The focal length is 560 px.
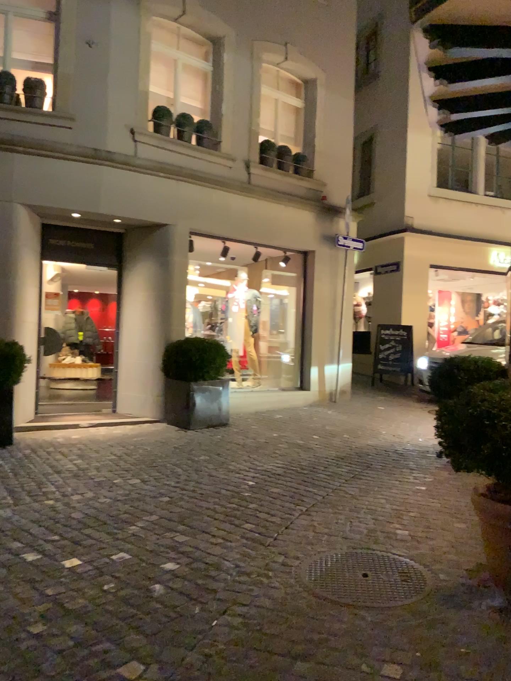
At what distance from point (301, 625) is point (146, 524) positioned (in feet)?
4.76

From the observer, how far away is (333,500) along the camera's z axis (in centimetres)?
415

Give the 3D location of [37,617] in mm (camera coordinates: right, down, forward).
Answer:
(-950, 1244, 2471)

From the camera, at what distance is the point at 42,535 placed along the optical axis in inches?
133

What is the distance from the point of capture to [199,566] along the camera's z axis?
301 centimetres

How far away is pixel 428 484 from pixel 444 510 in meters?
0.60

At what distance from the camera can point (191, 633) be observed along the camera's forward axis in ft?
7.86

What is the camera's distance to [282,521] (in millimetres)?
3707

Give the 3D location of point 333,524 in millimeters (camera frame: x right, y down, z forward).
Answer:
(508, 1242, 3670)

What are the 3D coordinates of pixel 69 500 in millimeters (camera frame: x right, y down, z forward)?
(-1316, 1187, 4012)

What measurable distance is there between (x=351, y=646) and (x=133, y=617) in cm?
96

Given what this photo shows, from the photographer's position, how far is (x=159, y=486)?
4.39 metres

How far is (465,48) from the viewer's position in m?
3.41

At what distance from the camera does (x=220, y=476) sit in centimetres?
473

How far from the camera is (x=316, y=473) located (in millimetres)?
4840
